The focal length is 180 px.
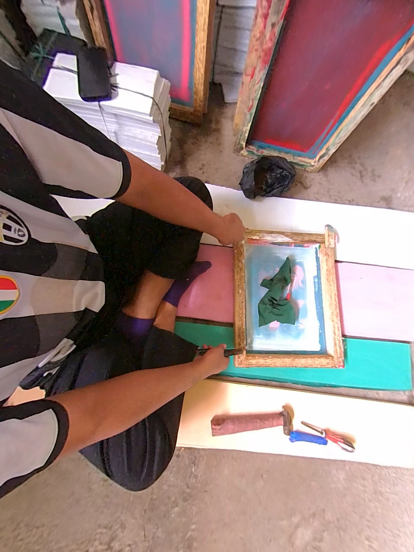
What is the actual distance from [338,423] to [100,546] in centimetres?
78.9

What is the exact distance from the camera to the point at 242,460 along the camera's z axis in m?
0.575

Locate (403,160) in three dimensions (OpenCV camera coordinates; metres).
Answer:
(0.856, -0.503, 0.789)

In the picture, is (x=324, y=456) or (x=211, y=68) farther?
(x=211, y=68)

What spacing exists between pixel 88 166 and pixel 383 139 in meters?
1.169

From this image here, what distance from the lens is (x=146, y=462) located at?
1.303 feet

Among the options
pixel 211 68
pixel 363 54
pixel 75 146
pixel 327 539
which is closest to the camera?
pixel 75 146

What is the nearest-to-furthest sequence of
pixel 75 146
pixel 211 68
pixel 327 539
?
pixel 75 146 → pixel 327 539 → pixel 211 68

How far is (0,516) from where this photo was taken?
0.502 m

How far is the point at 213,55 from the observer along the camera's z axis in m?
0.715

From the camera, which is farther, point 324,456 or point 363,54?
point 324,456

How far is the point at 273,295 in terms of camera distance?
0.640 m

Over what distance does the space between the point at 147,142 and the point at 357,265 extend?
86.9 cm

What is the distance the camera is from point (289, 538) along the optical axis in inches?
21.58

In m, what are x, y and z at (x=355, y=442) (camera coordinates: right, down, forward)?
(0.482, 0.539, 0.587)

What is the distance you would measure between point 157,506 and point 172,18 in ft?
4.885

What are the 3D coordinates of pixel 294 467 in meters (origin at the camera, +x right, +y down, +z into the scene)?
(0.278, 0.609, 0.574)

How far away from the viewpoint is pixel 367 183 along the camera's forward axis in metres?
0.763

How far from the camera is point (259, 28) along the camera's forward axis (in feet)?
1.586

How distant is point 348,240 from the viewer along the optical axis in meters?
0.706

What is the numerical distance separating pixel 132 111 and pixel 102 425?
73.1cm

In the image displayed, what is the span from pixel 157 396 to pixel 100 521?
1.730 ft

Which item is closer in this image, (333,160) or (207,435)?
(207,435)
